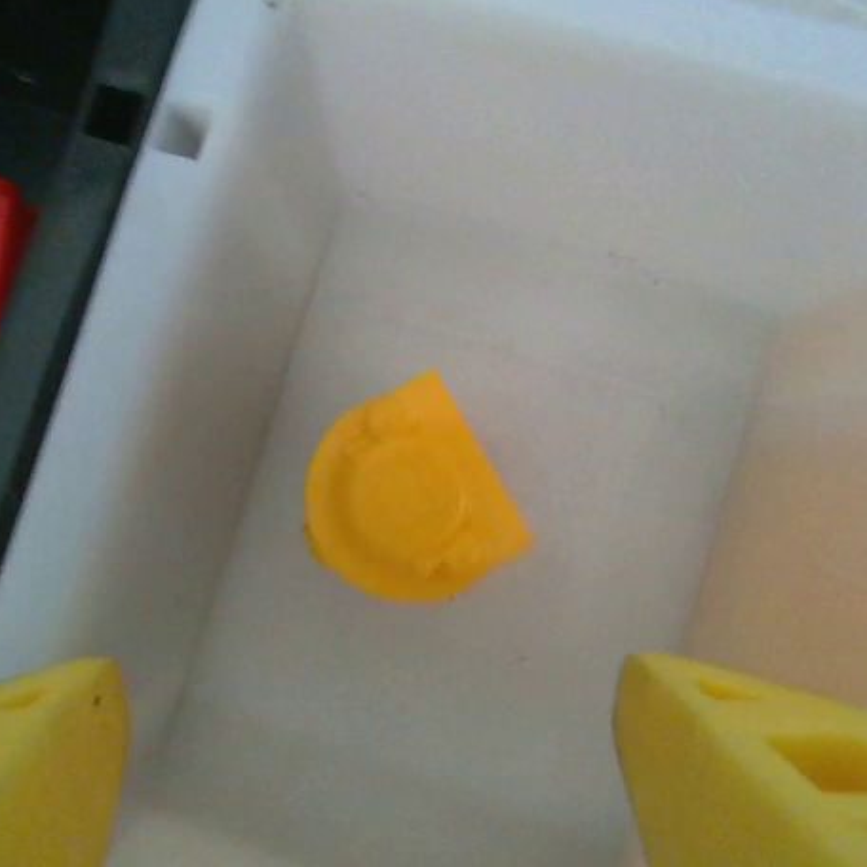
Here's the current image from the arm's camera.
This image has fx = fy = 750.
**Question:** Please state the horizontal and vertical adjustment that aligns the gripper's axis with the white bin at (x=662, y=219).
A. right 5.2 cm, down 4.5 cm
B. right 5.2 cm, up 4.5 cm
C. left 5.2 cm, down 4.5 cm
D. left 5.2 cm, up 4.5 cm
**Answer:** B. right 5.2 cm, up 4.5 cm

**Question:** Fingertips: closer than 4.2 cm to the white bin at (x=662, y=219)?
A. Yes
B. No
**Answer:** B. No

